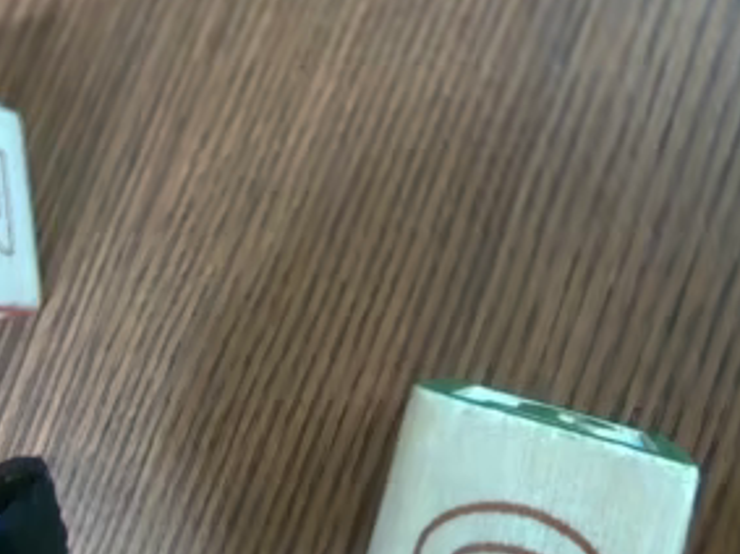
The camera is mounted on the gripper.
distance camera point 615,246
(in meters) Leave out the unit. 0.116
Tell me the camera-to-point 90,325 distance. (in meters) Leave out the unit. 0.133
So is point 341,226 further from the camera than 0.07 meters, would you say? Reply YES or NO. YES.
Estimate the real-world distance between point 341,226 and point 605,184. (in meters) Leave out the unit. 0.039
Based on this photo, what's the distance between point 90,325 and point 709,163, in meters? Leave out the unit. 0.094
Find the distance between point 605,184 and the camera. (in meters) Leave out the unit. 0.117
